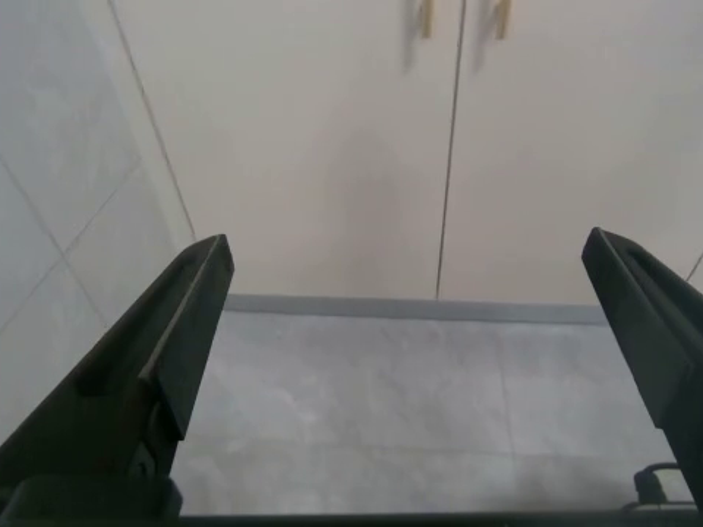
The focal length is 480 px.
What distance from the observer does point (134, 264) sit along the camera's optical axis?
0.65m

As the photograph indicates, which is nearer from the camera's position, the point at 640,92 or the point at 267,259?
the point at 640,92

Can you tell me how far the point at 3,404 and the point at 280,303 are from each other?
0.44 metres

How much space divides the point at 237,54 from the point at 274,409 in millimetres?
512

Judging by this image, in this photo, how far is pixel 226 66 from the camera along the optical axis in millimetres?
545

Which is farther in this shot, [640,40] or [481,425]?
[481,425]

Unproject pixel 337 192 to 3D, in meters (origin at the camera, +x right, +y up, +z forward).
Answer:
(-0.018, 0.093, 0.636)

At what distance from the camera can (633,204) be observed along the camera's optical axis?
60.1 centimetres

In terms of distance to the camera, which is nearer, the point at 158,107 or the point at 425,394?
the point at 158,107

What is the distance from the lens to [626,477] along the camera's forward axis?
0.67 metres

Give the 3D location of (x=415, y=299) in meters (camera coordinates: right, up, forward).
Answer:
(0.101, -0.057, 0.759)

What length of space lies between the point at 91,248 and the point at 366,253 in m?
0.35

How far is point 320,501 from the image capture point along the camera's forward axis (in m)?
0.68

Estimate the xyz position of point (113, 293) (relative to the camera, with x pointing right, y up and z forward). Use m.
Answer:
(-0.297, -0.038, 0.613)

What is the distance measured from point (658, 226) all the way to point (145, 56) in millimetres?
670

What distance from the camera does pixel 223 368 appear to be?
31.64 inches

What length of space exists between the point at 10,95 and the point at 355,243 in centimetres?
41.5

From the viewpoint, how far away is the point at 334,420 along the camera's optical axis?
745 millimetres

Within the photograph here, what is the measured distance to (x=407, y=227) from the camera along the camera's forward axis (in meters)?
0.66

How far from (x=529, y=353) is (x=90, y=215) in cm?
67.8

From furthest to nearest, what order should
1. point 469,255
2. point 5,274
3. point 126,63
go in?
1. point 469,255
2. point 126,63
3. point 5,274

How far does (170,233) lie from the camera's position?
28.65 inches

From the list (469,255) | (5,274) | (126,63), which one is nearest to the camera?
(5,274)
